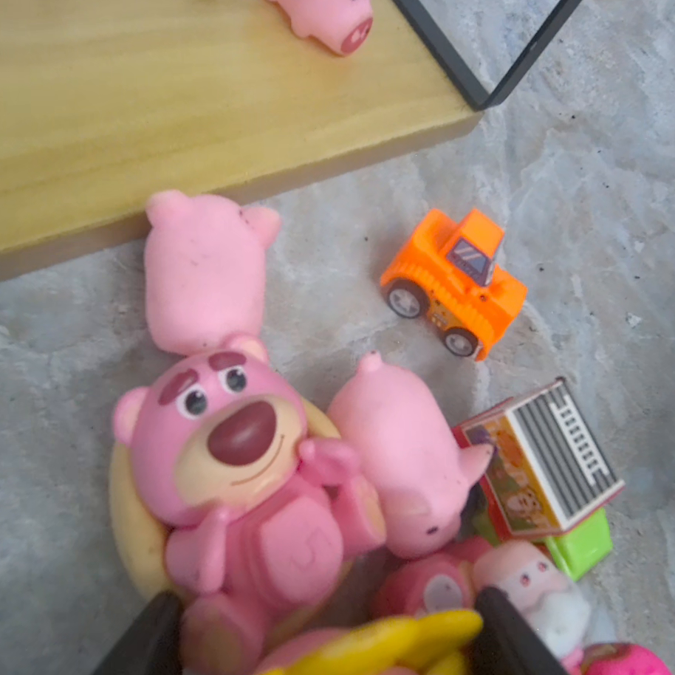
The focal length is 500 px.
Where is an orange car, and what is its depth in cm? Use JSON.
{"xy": [444, 278], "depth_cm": 15.4}
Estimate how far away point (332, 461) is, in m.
0.10
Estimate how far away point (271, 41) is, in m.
0.18
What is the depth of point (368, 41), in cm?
20.1
